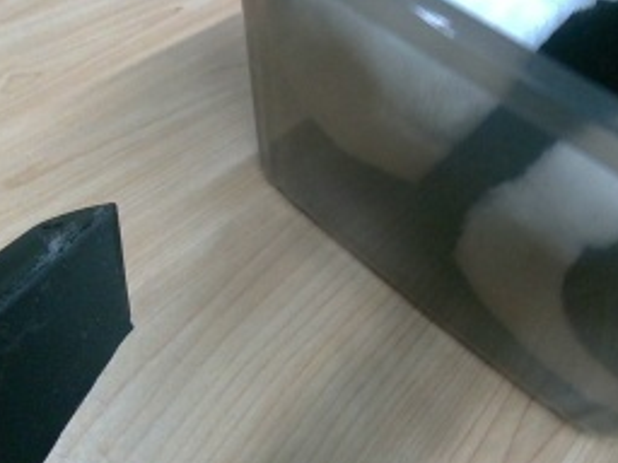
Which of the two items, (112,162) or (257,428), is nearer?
(257,428)

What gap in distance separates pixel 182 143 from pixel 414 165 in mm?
136

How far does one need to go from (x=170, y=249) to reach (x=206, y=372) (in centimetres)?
5.5

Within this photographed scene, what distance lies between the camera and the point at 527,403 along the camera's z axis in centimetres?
19.8

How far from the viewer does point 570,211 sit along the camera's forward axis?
0.126 m

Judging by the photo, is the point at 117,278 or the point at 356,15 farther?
the point at 356,15

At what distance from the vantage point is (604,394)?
16.6cm

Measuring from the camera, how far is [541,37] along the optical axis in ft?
0.455

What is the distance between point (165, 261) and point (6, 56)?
15.7cm

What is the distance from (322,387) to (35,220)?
0.137 m

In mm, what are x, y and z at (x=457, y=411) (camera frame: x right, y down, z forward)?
(55, 66, 194)

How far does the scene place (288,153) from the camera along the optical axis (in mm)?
208

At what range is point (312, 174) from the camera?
0.205 m

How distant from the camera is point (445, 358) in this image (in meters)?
0.205

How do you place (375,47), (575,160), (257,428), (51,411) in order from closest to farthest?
(51,411), (575,160), (375,47), (257,428)

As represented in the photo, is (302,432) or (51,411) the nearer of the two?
(51,411)

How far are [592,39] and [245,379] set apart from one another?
155mm

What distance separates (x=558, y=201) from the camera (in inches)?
4.99

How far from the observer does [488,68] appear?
0.363 feet

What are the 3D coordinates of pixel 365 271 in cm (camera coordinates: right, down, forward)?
(2.4, 1.7, 22.3)

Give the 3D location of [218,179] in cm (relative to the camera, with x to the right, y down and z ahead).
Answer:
(-4.2, -2.4, 24.4)

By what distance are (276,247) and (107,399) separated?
8.6 centimetres

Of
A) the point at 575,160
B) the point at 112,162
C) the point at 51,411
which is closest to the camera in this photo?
the point at 51,411
